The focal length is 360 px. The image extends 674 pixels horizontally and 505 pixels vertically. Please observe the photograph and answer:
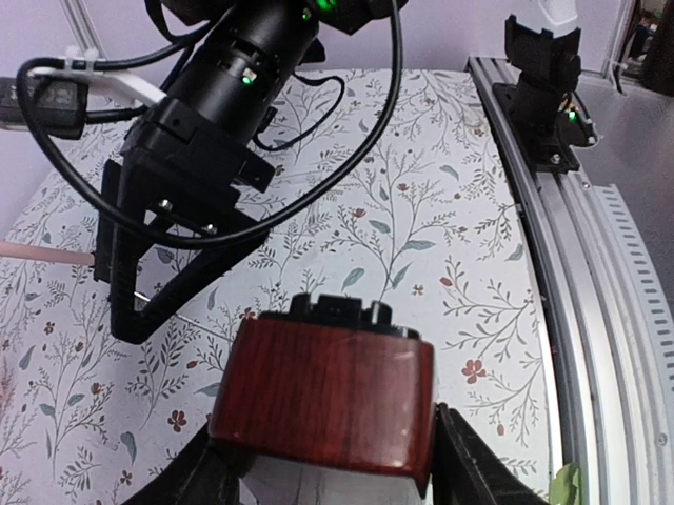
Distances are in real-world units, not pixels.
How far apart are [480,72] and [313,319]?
0.59 meters

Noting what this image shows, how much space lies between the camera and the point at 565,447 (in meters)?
0.20

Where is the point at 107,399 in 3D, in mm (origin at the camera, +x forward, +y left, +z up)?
(249, 195, -131)

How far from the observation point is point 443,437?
0.07m

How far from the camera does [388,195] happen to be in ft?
1.17

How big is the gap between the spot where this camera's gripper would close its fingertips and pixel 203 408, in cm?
19.3

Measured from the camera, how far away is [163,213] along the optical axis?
0.13 m

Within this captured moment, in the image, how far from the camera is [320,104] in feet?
1.57

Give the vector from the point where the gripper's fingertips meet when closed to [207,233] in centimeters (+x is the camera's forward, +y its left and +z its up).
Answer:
(4.8, 5.2, 5.8)

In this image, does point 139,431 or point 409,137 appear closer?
point 139,431

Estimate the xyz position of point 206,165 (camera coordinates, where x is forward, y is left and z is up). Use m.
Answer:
(0.138, 0.052, 0.034)

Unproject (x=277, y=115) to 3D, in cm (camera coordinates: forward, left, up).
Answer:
(47.3, 7.8, 18.5)

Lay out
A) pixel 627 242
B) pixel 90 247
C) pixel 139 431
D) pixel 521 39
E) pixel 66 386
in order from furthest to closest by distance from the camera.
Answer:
pixel 90 247, pixel 521 39, pixel 627 242, pixel 66 386, pixel 139 431

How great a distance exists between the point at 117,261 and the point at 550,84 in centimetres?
42.9

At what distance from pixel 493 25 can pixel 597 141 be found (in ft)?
0.91

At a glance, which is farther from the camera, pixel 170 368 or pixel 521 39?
pixel 521 39

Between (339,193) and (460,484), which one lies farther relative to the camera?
(339,193)

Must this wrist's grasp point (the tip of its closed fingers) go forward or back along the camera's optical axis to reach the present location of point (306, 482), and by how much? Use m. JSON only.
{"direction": "back", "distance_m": 0.034}

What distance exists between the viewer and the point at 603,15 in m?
0.41

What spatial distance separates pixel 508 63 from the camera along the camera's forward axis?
53.0 centimetres

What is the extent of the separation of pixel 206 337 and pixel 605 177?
466 mm

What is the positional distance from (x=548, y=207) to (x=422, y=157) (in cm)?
14.9

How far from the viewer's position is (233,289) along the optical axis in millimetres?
306

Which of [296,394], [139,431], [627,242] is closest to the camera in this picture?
[296,394]

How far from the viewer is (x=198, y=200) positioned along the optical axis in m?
0.13

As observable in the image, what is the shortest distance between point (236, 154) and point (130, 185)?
51 mm

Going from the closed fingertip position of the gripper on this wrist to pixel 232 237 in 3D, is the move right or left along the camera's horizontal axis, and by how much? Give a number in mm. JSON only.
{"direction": "left", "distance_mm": 41}
